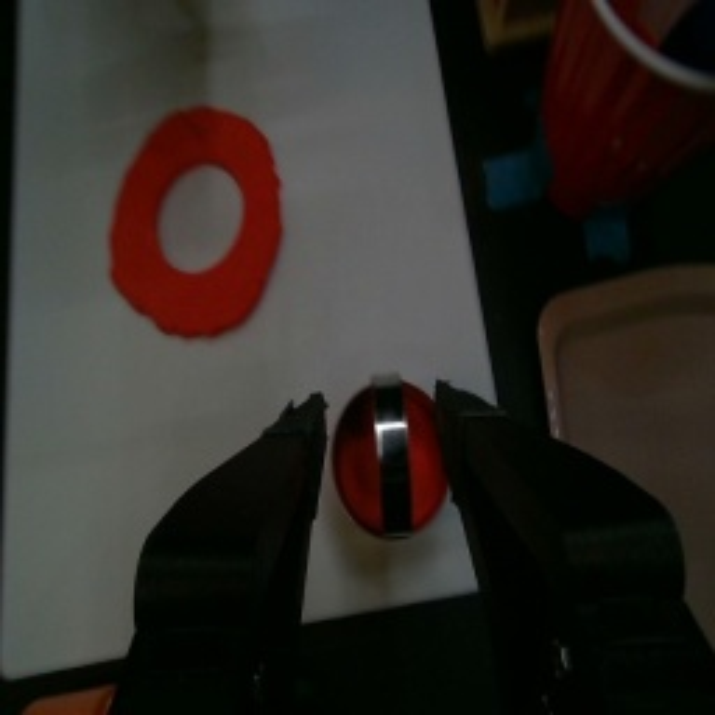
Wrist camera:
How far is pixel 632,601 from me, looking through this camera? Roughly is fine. Roughly 7 centimetres from the viewpoint.
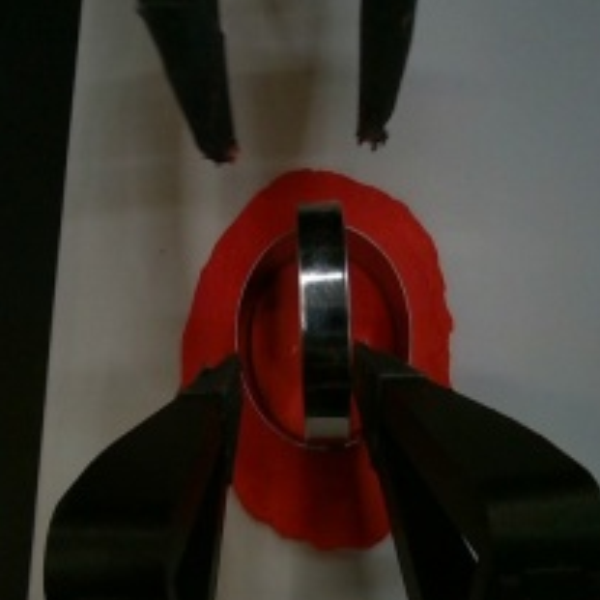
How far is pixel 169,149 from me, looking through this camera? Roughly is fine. Roughly 22 centimetres from the viewpoint.
